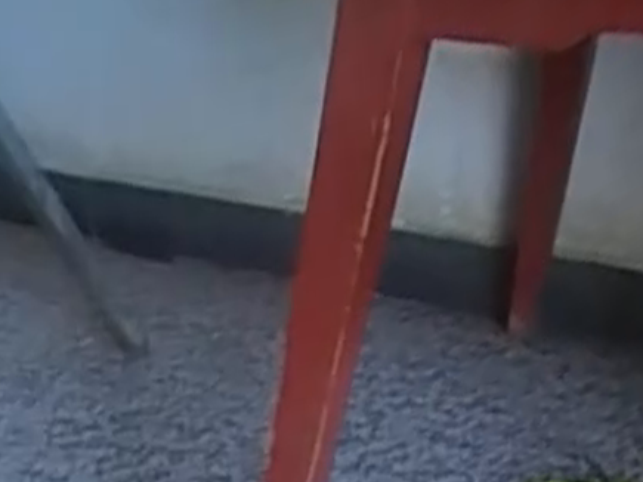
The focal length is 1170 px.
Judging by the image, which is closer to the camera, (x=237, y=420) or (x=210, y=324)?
(x=237, y=420)

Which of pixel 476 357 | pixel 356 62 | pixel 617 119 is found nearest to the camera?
pixel 356 62

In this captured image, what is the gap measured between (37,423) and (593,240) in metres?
0.664

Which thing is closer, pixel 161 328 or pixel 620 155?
pixel 620 155

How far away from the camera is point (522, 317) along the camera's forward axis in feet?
4.640

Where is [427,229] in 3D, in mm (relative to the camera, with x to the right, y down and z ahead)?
(126, -13, 1402)

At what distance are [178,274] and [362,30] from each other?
0.962 metres

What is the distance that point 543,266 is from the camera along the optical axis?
4.552 ft

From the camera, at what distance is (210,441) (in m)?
1.243

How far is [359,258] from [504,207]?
0.639 m

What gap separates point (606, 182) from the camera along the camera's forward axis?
129.8cm

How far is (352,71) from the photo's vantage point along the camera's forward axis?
2.317ft

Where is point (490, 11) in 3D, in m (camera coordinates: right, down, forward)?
(0.092, -0.126, 0.655)

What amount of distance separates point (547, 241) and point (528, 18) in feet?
2.452

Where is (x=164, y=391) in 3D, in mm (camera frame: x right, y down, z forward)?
(-182, 174, 1347)

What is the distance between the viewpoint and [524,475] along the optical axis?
115.7 centimetres

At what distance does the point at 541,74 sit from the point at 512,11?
1.769 feet

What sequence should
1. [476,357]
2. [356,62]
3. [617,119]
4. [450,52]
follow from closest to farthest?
[356,62]
[450,52]
[617,119]
[476,357]

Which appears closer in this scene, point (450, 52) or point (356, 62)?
point (356, 62)

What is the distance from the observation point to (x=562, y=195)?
1.316 metres

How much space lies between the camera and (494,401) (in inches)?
50.74

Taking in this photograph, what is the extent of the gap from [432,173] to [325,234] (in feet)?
1.835

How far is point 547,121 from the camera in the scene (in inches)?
48.40
